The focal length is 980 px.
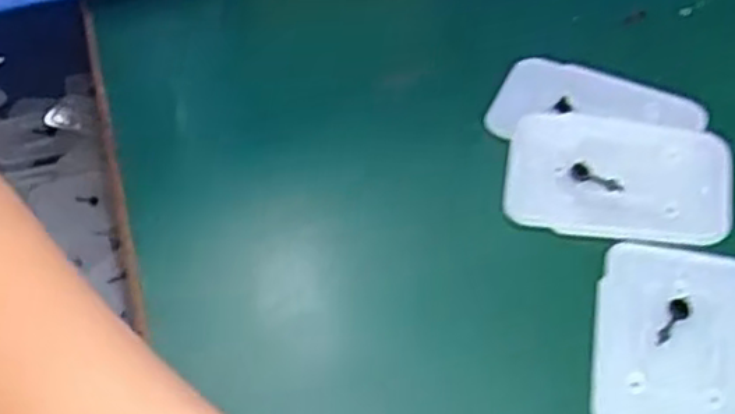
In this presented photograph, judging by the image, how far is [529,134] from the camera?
0.333 metres

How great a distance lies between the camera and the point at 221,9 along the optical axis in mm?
416

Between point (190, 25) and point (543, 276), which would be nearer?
point (543, 276)

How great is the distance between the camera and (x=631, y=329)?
0.284 m

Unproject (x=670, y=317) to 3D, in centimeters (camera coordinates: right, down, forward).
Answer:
(8.8, 3.2, 28.7)

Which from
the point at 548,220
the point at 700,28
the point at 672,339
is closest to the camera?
the point at 672,339

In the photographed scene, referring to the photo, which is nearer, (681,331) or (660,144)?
(681,331)

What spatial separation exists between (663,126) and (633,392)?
0.103 m

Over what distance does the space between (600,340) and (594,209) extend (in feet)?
0.160

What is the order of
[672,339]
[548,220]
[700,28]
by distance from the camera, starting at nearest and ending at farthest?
[672,339] < [548,220] < [700,28]

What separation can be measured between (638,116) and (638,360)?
0.315ft

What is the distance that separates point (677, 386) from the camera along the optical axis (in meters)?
0.271

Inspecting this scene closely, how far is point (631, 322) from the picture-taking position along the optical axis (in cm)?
28.5

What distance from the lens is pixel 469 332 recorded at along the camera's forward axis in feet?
1.010

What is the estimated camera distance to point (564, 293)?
0.970 feet

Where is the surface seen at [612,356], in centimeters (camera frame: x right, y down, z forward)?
(6.9, 4.2, 27.8)

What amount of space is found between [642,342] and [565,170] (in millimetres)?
67

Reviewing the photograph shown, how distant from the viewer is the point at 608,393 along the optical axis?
0.270 meters

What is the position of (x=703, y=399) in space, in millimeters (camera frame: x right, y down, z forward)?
(92, 53, 268)

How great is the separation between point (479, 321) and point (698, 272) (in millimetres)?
67

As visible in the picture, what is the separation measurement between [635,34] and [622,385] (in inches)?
6.88

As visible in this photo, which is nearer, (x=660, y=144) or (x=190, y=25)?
(x=660, y=144)

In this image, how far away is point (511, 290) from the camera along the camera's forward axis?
304 mm
